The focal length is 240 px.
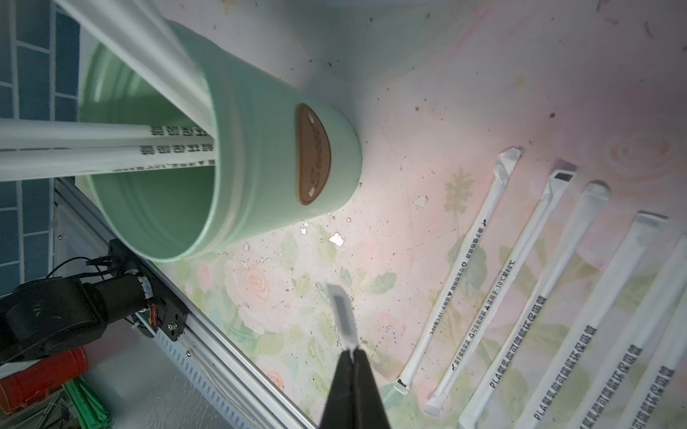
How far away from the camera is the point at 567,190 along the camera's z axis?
6.96 inches

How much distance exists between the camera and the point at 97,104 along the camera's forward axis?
0.13m

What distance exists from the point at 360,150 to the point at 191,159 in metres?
0.14

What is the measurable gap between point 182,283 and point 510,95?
1.517 feet

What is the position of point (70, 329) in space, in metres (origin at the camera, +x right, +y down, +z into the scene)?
(-0.357, 0.128, 0.311)

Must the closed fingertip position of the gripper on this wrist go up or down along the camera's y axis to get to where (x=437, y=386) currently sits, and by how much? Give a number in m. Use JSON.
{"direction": "down", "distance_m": 0.102}

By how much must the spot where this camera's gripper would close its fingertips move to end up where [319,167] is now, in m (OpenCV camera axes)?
(-0.018, -0.084, 0.062)

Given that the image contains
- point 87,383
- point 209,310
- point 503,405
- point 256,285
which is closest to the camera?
point 503,405

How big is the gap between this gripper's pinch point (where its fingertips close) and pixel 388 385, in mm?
208

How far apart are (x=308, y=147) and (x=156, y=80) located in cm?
7.3

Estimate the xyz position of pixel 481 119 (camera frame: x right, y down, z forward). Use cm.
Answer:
(10.6, -7.6, 19.0)

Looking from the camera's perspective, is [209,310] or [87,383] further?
[87,383]

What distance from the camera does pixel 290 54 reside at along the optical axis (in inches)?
9.59

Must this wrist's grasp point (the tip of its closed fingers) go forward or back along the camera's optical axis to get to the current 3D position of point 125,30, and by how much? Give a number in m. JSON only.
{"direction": "back", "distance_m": 0.018}

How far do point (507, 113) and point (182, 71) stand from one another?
208mm

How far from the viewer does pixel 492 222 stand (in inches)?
7.83

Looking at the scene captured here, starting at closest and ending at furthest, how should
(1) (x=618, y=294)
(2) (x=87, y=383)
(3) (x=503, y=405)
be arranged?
(1) (x=618, y=294), (3) (x=503, y=405), (2) (x=87, y=383)

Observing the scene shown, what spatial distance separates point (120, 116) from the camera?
0.14 m

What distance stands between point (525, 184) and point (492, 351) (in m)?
0.14

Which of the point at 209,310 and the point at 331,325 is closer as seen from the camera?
the point at 331,325

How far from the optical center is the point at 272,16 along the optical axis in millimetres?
244

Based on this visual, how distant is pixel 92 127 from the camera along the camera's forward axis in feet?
0.41

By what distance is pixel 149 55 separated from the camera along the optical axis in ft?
0.27

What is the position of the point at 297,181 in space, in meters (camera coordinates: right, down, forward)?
(-0.028, -0.022, 0.140)

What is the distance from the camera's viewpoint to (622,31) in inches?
6.05

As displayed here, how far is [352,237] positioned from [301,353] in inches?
6.43

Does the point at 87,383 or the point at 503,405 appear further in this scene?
the point at 87,383
